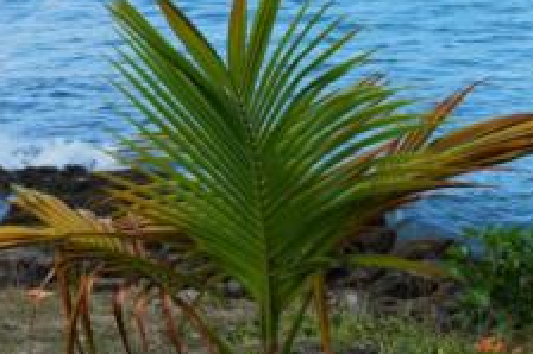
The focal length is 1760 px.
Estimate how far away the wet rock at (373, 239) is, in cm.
1191.8
